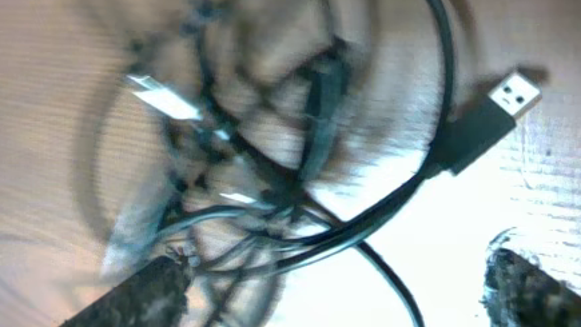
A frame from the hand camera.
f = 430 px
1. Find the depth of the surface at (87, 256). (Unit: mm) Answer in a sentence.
The distance from the camera to the surface at (87, 256) is 307mm.
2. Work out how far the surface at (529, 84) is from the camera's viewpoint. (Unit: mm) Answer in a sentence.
Seen from the camera, the surface at (529, 84) lies at a depth of 139mm.
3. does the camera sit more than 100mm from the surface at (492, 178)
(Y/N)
Y
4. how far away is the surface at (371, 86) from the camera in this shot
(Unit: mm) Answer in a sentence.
Judging by eye, the surface at (371, 86) is 167mm from the camera.
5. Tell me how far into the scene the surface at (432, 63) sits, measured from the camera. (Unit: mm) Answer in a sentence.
The depth at the surface at (432, 63) is 153mm.
